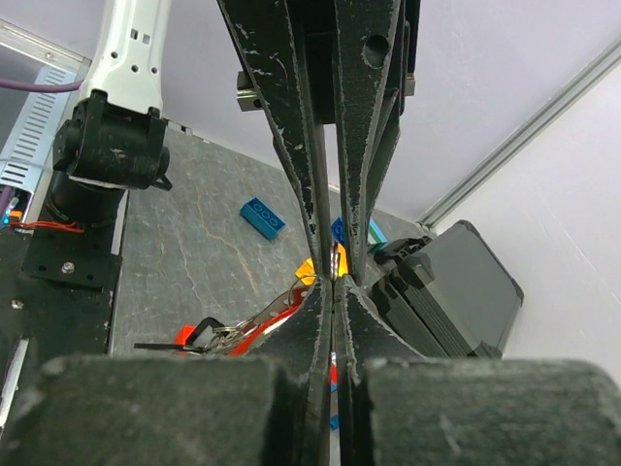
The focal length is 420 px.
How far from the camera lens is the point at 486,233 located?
93.1 centimetres

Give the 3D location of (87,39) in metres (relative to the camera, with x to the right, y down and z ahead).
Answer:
(-0.324, -0.283, 0.631)

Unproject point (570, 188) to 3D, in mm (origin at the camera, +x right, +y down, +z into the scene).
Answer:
(518, -88, 800)

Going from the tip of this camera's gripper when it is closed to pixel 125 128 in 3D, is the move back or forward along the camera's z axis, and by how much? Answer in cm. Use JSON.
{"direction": "forward", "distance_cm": 23.3}

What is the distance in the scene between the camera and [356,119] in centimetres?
13.3

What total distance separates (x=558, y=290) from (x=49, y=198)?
82.4cm

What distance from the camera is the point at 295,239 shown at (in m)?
0.668

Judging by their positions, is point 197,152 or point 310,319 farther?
point 197,152

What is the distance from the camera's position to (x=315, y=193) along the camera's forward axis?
14.3 centimetres

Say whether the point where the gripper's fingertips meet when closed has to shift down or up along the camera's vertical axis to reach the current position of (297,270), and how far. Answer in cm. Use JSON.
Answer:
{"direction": "down", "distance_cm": 3.7}

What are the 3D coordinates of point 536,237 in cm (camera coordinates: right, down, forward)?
(46.6, 0.9, 83.2)

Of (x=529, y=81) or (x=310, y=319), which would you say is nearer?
(x=310, y=319)

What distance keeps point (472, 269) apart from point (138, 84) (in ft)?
1.950

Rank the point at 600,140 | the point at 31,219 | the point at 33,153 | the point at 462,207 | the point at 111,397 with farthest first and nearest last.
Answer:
the point at 462,207 → the point at 600,140 → the point at 33,153 → the point at 31,219 → the point at 111,397

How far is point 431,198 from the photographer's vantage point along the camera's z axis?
3.342 ft

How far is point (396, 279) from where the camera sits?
629 millimetres

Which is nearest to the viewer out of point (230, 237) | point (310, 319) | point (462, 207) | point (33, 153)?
point (310, 319)

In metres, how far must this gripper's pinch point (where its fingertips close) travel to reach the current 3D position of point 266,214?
0.492

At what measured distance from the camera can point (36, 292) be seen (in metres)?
0.389

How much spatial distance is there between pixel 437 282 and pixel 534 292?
32.3cm

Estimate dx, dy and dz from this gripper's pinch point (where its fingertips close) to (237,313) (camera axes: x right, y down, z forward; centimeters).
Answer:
(-9.5, 7.8, 35.7)

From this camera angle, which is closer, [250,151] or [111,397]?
[111,397]

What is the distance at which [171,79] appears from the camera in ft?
2.244

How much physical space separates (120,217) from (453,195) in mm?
769

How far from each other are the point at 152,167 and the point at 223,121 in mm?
384

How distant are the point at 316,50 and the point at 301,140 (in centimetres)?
2.9

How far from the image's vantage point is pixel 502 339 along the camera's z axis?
64.1cm
